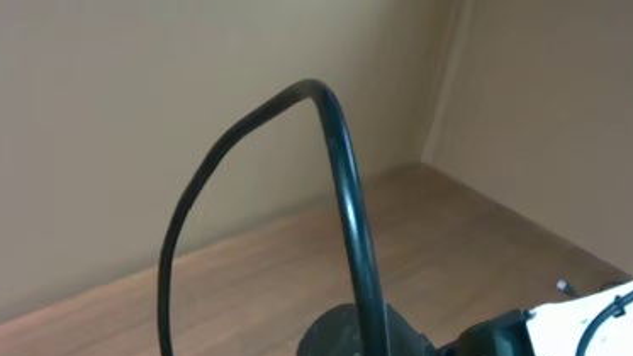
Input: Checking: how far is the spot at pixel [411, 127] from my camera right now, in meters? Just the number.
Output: 1.191
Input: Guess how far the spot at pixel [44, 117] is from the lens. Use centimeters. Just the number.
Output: 64.5
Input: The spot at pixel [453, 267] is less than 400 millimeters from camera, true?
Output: No.
